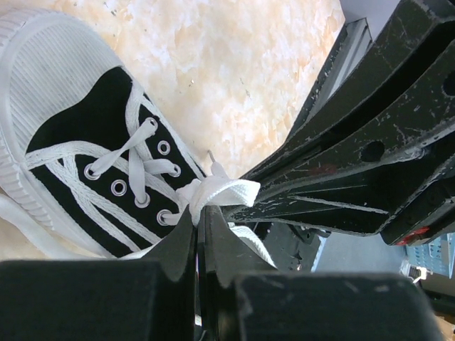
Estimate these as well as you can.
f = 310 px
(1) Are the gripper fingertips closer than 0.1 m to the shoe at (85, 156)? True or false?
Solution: True.
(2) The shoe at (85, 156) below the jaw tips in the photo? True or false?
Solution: False.
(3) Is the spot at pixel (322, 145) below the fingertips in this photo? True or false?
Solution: False.
